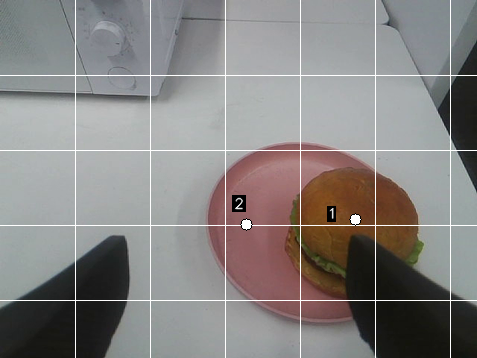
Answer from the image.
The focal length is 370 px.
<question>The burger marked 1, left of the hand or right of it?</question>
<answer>right</answer>
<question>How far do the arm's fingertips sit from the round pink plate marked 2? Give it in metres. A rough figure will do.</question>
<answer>0.28</answer>
